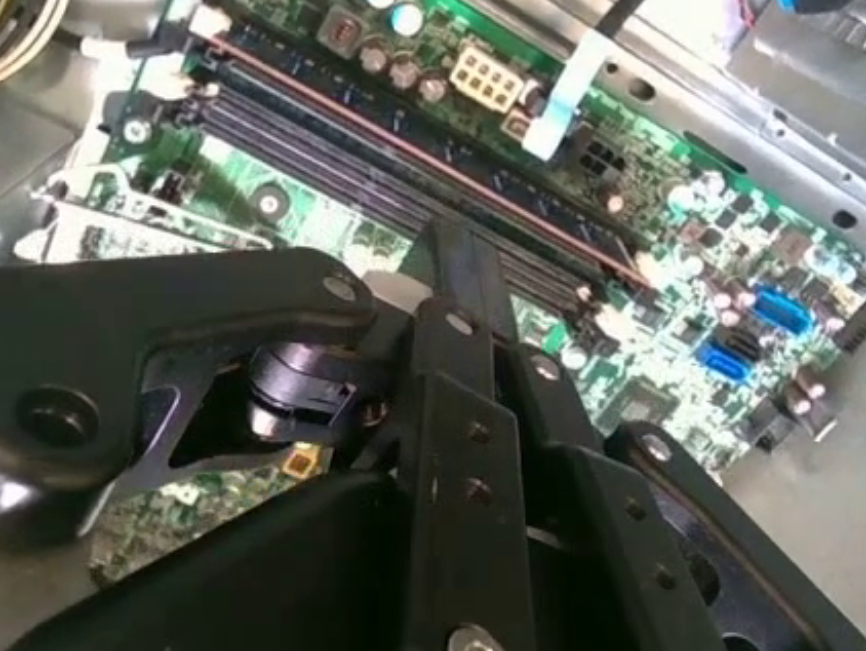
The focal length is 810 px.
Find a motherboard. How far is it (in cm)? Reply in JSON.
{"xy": [341, 103], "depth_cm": 20.4}
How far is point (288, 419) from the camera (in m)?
0.110
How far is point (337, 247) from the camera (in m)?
0.256
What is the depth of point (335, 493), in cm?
8.3
